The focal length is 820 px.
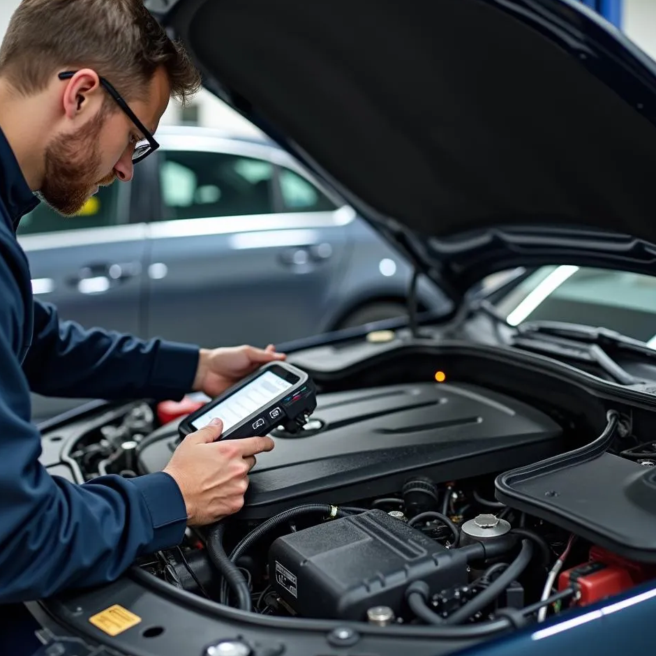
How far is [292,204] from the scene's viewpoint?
14.1 feet

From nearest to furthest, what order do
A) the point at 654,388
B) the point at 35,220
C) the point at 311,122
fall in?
the point at 654,388 → the point at 311,122 → the point at 35,220

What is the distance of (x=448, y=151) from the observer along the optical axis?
6.56 ft

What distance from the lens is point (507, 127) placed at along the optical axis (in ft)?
5.89

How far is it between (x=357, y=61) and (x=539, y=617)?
119 cm

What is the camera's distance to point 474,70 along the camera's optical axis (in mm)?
1636

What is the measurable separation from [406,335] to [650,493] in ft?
4.12

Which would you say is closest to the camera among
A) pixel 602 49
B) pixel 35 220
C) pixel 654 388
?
pixel 602 49

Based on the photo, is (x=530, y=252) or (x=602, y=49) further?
(x=530, y=252)

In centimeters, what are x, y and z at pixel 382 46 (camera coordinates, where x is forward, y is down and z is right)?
(168, -58, 11)

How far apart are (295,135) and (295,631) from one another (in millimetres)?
1353

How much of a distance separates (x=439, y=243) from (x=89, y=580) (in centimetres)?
146

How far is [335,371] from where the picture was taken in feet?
7.25

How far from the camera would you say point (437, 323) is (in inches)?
101

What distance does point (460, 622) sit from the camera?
113 cm

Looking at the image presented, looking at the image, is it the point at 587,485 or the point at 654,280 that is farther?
the point at 654,280

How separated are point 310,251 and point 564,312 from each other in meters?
2.09

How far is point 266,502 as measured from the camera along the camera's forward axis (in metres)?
1.43

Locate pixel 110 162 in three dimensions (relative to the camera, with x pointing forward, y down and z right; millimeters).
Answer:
(1428, -289, -379)

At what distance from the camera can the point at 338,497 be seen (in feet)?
4.91

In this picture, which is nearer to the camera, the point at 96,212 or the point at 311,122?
the point at 311,122

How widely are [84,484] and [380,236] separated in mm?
1390

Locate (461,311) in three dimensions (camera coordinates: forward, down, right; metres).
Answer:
(2.47, -0.05, 0.40)
